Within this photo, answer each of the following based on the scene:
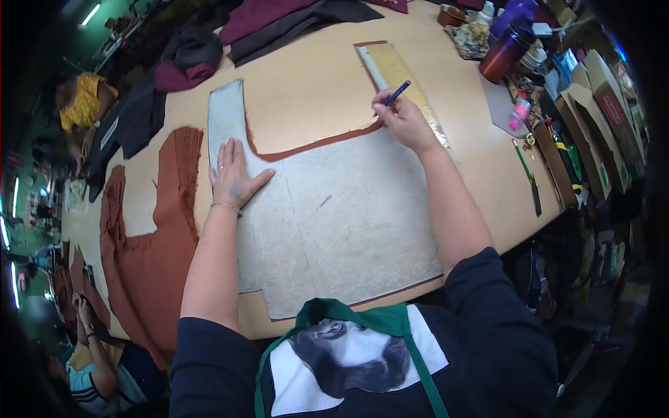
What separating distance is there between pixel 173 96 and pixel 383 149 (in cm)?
58.2

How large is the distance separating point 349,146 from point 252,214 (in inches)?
8.27

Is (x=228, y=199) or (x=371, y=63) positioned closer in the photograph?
(x=228, y=199)

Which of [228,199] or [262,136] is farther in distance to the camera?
[262,136]

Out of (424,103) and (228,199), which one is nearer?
(228,199)

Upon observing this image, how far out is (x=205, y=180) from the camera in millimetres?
380

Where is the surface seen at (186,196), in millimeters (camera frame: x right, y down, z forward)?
(-291, -34, 354)

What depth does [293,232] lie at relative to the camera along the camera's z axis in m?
0.357

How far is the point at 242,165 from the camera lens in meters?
0.361

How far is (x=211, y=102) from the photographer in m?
0.401

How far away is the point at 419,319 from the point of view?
0.680 ft

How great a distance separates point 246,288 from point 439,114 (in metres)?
0.503

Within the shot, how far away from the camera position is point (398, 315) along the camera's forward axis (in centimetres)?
23.1

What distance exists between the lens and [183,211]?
34.2 cm

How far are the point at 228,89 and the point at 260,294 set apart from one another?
17.97 inches

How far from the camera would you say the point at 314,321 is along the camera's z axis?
309 millimetres

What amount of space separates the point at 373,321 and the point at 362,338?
1.10 inches

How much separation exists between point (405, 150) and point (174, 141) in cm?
49.3

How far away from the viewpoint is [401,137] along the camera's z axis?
280 mm

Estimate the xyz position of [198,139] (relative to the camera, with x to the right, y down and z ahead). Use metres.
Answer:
(-0.294, -0.162, 0.385)

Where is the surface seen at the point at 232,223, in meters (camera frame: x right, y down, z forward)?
(-0.162, 0.016, 0.322)
